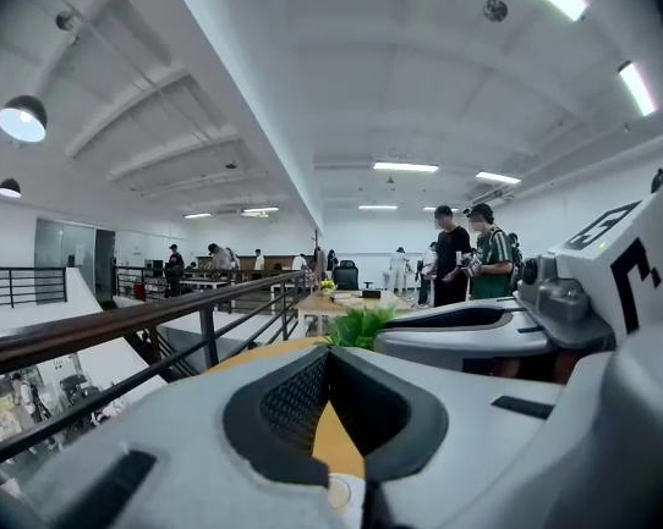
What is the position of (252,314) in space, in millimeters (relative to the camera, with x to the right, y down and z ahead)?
(-568, 366, 1252)

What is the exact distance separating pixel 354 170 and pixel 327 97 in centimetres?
211.5

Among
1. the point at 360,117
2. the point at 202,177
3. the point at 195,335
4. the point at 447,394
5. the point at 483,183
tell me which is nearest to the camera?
the point at 447,394

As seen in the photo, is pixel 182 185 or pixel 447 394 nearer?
pixel 447 394

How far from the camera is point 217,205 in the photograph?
17.624 feet

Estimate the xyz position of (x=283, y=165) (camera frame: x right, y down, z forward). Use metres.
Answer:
(-0.503, -1.034, 1.743)

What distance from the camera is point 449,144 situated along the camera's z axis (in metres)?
3.070

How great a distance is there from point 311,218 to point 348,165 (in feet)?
4.852

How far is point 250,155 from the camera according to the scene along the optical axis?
3315 mm

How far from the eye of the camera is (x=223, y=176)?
12.818 feet

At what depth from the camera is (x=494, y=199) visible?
4432 millimetres

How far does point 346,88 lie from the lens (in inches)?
79.28

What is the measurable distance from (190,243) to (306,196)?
202.91 inches

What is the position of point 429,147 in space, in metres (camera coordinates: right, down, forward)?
(2.096, -2.472, 3.232)

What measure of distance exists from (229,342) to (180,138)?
12.656 ft

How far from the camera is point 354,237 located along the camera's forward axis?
19.032 ft

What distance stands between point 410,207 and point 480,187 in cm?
236.5

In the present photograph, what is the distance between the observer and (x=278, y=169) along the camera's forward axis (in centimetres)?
179.7

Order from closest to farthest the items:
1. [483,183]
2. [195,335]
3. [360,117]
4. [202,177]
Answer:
[360,117] → [195,335] → [202,177] → [483,183]

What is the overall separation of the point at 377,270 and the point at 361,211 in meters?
1.977

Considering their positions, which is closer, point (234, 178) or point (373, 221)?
point (234, 178)

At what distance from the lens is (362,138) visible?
10.215 feet

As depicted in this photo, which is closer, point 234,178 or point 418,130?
point 418,130
